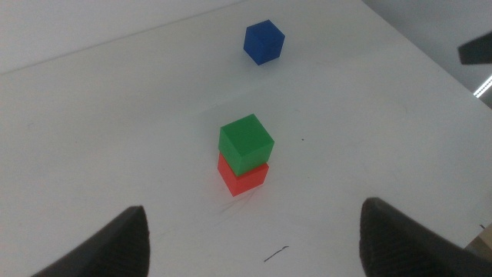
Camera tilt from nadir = 35°
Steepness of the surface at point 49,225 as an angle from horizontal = 0°
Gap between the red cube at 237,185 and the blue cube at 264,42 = 22 cm
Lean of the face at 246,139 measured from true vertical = 88°
